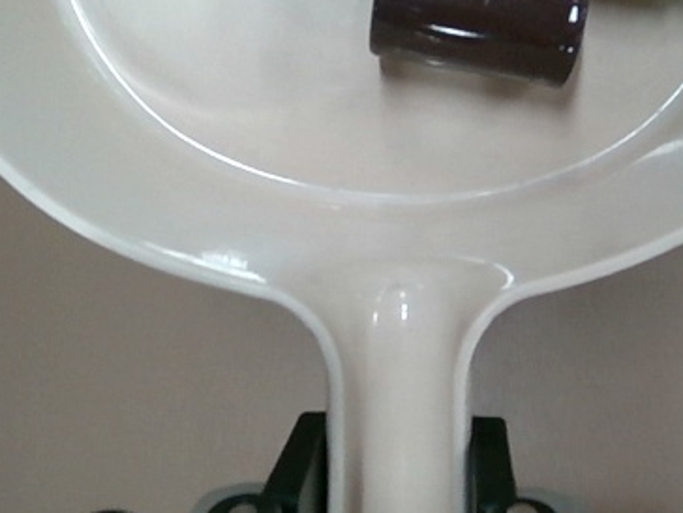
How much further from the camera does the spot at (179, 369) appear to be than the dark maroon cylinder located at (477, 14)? 17.0 cm
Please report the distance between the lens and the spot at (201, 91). 18.2 cm
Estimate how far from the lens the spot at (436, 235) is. 16.0 cm
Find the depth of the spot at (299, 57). 18.3 cm
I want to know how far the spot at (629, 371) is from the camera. 29.6 cm
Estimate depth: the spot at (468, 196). 17.6 cm
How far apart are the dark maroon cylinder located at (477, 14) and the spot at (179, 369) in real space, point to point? 22.4 cm
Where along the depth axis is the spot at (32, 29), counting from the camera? 16.8 cm
